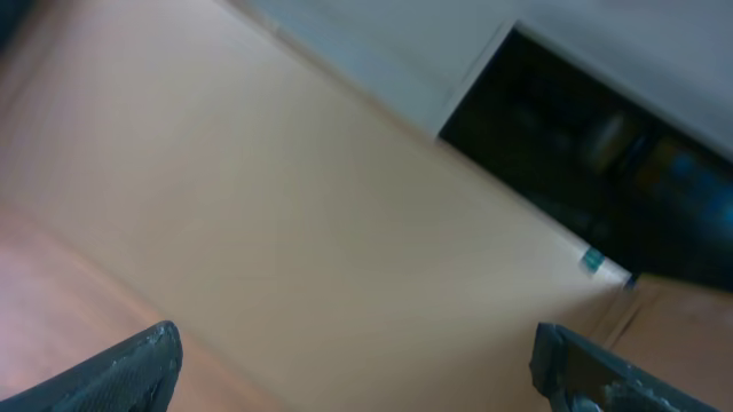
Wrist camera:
closer to camera (the spot at (682, 208) vs the spot at (415, 150)) - the spot at (415, 150)
nearer the camera, the spot at (259, 173) or the spot at (455, 26) - the spot at (259, 173)
distant one of the spot at (180, 282), the spot at (638, 159) - the spot at (638, 159)
